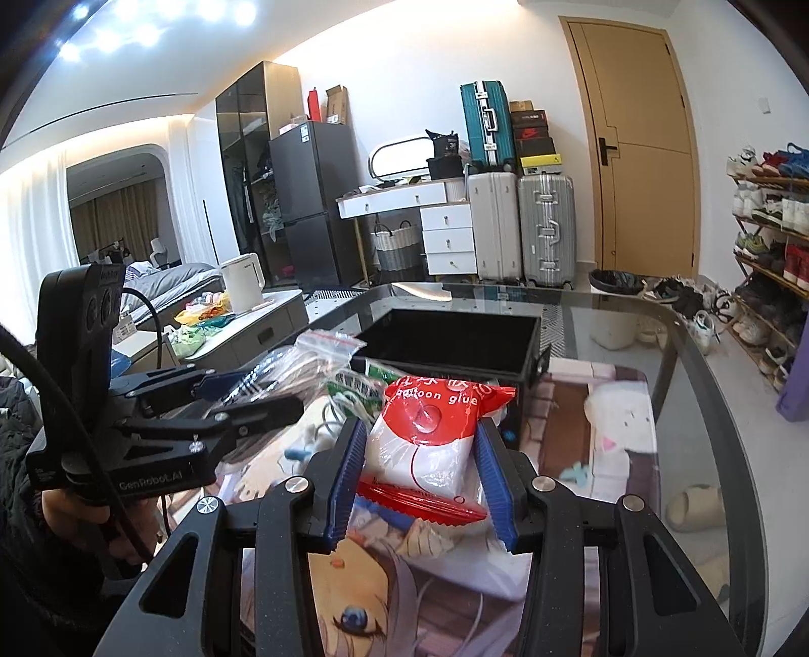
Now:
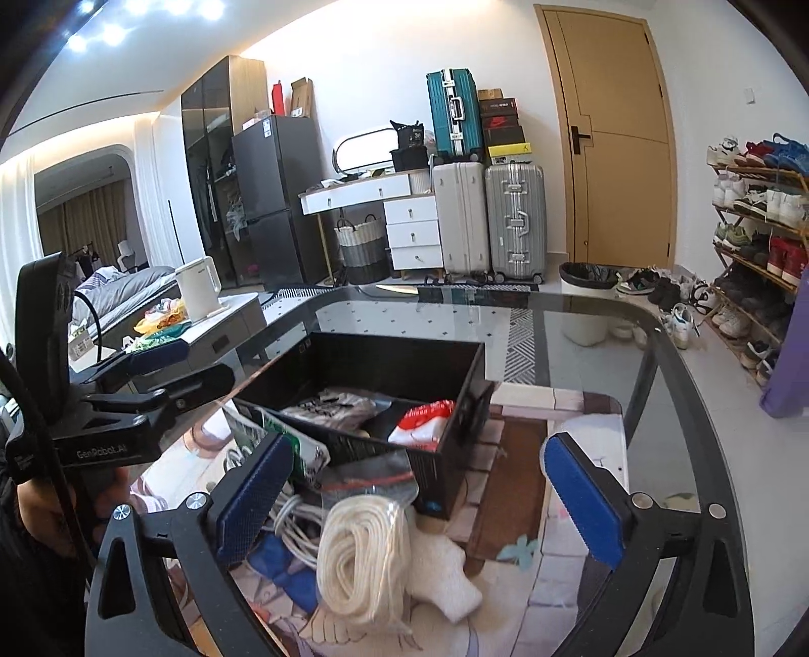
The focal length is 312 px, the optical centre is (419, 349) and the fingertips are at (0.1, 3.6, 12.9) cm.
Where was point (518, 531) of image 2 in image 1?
[573, 459]
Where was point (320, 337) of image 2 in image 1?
[401, 313]
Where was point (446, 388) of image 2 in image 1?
[513, 350]
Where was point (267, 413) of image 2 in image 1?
[376, 360]
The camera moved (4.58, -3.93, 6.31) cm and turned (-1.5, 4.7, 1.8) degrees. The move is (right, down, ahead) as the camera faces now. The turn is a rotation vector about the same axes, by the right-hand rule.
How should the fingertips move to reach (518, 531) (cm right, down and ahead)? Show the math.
In image 1: (573, 459)
Lens distortion: too large to triangulate
Depth by eye ≈ 17.3 cm
Right of the camera ≈ 6.5 cm
Down from the camera ≈ 12.1 cm
Offset = (right, down, depth) − fingertips = (6.5, 12.1, 17.3) − (0.1, 3.6, 12.9) = (6.4, 8.5, 4.4) cm
If I closed now, would that point be between the fingertips? no
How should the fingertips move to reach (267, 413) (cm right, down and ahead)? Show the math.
In image 1: (376, 360)
Lens distortion: too large to triangulate
Depth by eye ≈ 19.5 cm
Right of the camera ≈ -10.6 cm
Down from the camera ≈ 4.4 cm
Offset = (right, down, depth) − fingertips = (-10.6, 4.4, 19.5) − (0.1, 3.6, 12.9) = (-10.7, 0.8, 6.6) cm
If I closed now, would that point be between the fingertips? no
